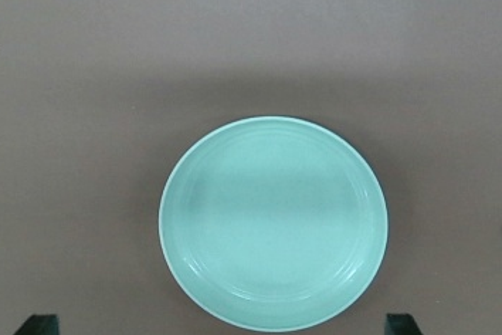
To fit around the green plate, the fingers should spread 197 millimetres.
